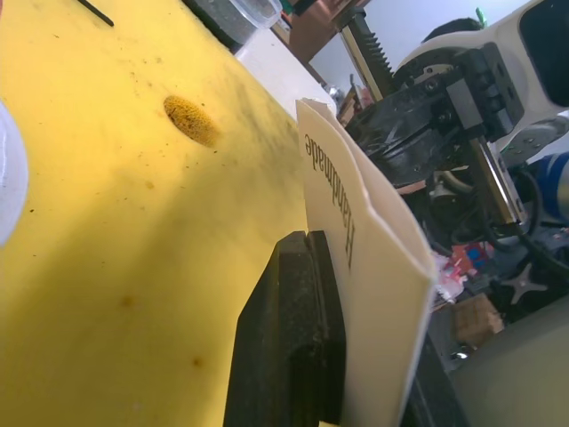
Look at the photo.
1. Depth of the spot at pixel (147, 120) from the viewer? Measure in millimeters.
It's roughly 195 mm from the lens.
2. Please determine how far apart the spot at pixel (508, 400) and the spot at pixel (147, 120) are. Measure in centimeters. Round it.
Around 26 cm, point to point.
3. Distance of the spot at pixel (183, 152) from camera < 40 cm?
Yep
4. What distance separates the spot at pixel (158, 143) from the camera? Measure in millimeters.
192 mm.
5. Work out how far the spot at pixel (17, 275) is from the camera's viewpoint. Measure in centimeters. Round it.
It's about 11 cm away.
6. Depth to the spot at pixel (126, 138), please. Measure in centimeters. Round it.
Roughly 18 cm.
